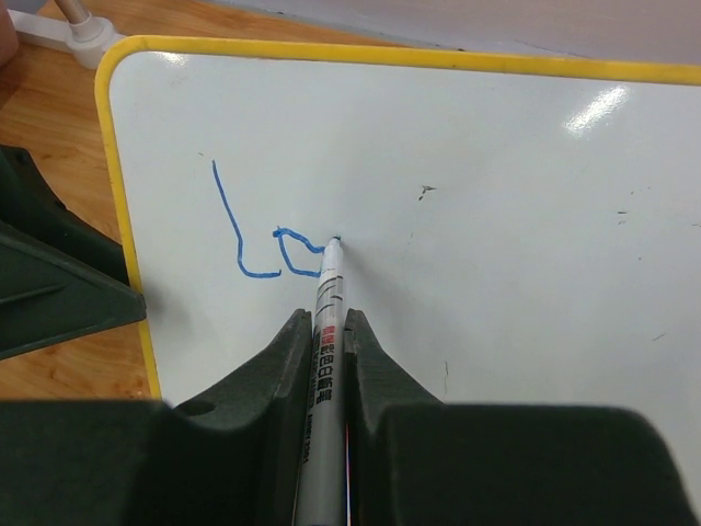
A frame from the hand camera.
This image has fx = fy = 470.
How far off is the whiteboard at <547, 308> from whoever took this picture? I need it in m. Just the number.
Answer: 0.193
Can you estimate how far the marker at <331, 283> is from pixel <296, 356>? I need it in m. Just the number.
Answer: 0.058
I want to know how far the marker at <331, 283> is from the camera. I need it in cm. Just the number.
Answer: 16.0
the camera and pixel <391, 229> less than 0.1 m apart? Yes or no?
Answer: No
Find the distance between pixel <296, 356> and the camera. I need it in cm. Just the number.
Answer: 10.4
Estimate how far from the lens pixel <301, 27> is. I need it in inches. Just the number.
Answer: 21.5
